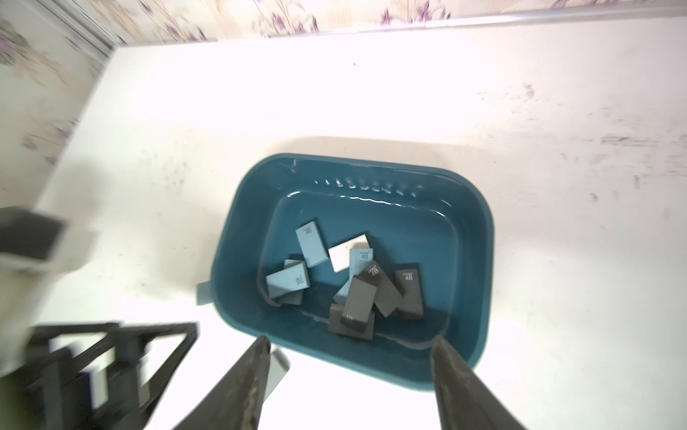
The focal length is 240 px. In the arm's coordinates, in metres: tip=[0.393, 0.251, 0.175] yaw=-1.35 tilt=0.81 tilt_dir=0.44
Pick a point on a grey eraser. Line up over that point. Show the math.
Grey eraser: at (387, 299)
Spot straight below the gripper: (382, 320)
Offset right in the picture: about 0.008 m
Offset up in the picture: about 0.019 m
Picture right, in the arm's axes = (cos(yaw), sin(yaw)) = (cos(-1.35), sin(-1.35)) = (0.219, -0.976)
Picture up, in the arm's axes = (-sin(yaw), cos(yaw)) = (0.976, 0.219)
Move = offset right * picture right + offset up * picture up = 0.008 * (0.219, -0.976) + 0.019 * (0.976, 0.219) = (0.020, -0.004) m
Goal = tip + move = (0.393, 0.251) + (0.020, -0.004) = (0.413, 0.247) m
Distance to move = sqrt(0.020^2 + (-0.004)^2) = 0.02040 m
Lined up before the move (within 0.02 m)? 0.02040 >= 0.02, so no
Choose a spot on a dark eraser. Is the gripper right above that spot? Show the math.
Dark eraser: at (406, 276)
Spot straight below the gripper: (382, 320)
Offset right in the picture: about 0.027 m
Offset up in the picture: about 0.039 m
Picture right, in the arm's axes = (cos(yaw), sin(yaw)) = (cos(-1.35), sin(-1.35)) = (0.219, -0.976)
Picture up, in the arm's axes = (-sin(yaw), cos(yaw)) = (0.976, 0.219)
Move = offset right * picture right + offset up * picture up = 0.027 * (0.219, -0.976) + 0.039 * (0.976, 0.219) = (0.044, -0.018) m
Goal = tip + move = (0.393, 0.251) + (0.044, -0.018) = (0.437, 0.233) m
Distance to move = sqrt(0.044^2 + (-0.018)^2) = 0.048 m
Lined up (within 0.02 m)? 0.048 >= 0.02, so no
